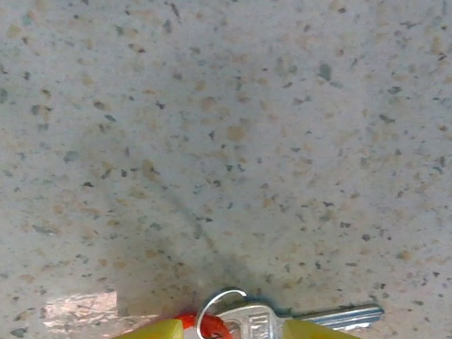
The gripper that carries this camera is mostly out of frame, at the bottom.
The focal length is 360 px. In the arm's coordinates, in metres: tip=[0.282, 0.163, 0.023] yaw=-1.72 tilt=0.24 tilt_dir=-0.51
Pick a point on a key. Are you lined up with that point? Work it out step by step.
Key: at (254, 333)
Where the gripper would land: (228, 310)
Gap right in the picture: about 0.008 m
Gap up in the picture: about -0.008 m
Picture right, in the arm's axes = (cos(yaw), sin(yaw)) = (cos(-1.72), sin(-1.72)) = (-0.149, -0.989)
Picture up, in the arm's axes = (-sin(yaw), cos(yaw)) = (0.989, -0.149)
Move = gap right * picture right + gap up * picture up = 0.008 * (-0.149, -0.989) + (-0.008) * (0.989, -0.149) = (-0.009, -0.007) m
Target = tip + move = (0.282, 0.163) + (-0.009, -0.007) = (0.273, 0.156) m
Length of the move = sqrt((-0.009)^2 + (-0.007)^2) = 0.011 m
Lined up (within 0.02 m)? 0.011 < 0.02, so yes
